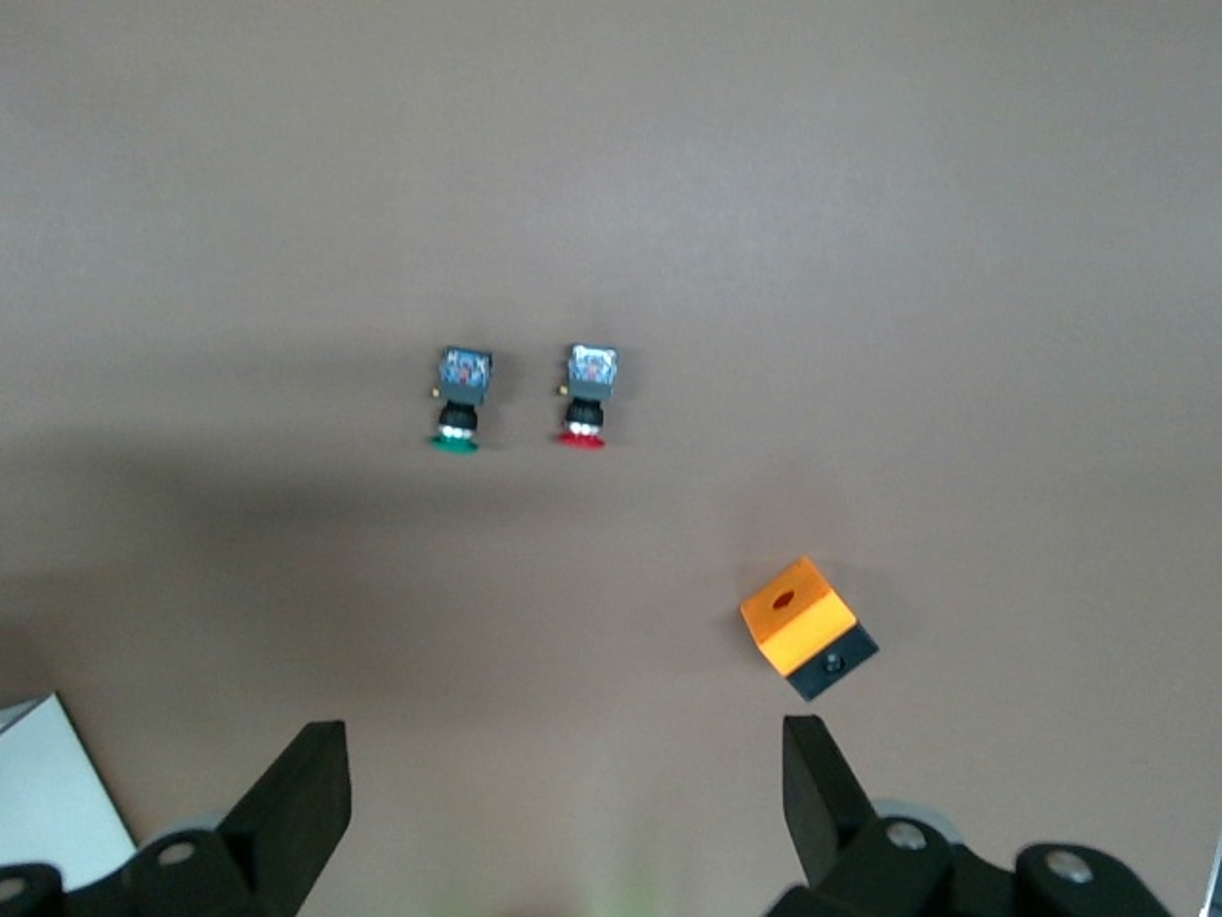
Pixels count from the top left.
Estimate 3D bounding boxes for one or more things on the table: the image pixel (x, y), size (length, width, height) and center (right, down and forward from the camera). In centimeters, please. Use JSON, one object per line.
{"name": "small toy figurine", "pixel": [464, 375], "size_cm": [7.8, 3.9, 2.7], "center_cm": [-11.6, -4.7, 57.8]}
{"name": "small toy figurine", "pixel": [590, 369], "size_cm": [7.9, 3.7, 2.6], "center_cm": [-1.9, -4.9, 58.1]}

